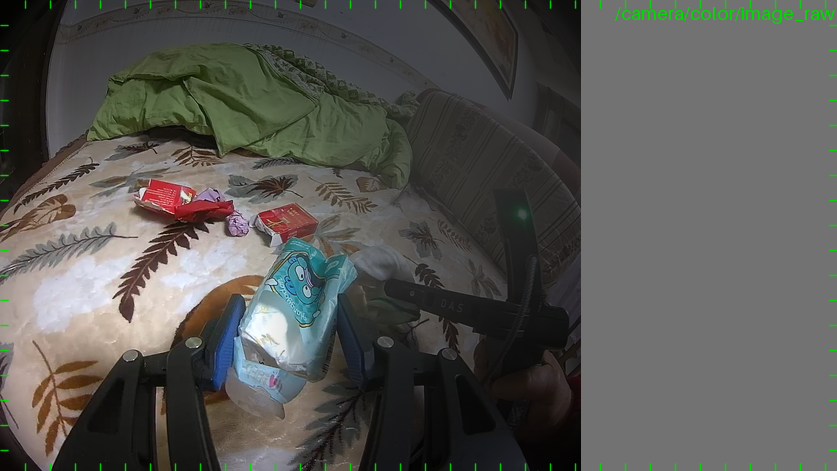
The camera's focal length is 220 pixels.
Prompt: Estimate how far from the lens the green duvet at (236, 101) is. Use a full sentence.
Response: The distance from the camera to the green duvet at (236, 101) is 0.458 m.

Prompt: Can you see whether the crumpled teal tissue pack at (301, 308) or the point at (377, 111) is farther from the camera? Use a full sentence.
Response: Seen from the camera, of the crumpled teal tissue pack at (301, 308) and the point at (377, 111) the further one is the point at (377, 111).

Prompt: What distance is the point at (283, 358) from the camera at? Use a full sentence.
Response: Along the camera's viewing axis, the point at (283, 358) is 0.091 m out.

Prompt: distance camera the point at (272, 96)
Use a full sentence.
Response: The depth at the point at (272, 96) is 0.519 m.

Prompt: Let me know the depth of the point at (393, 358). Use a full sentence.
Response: Seen from the camera, the point at (393, 358) lies at a depth of 0.066 m.

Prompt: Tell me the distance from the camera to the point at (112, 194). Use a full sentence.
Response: The depth at the point at (112, 194) is 0.279 m.

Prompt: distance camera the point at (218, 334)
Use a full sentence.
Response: The point at (218, 334) appears at a camera distance of 0.083 m.

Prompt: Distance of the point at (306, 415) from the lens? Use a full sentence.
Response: The camera's distance to the point at (306, 415) comes out to 0.133 m.

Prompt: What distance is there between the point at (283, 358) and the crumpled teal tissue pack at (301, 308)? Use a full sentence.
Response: The estimated distance from the crumpled teal tissue pack at (301, 308) to the point at (283, 358) is 0.027 m.

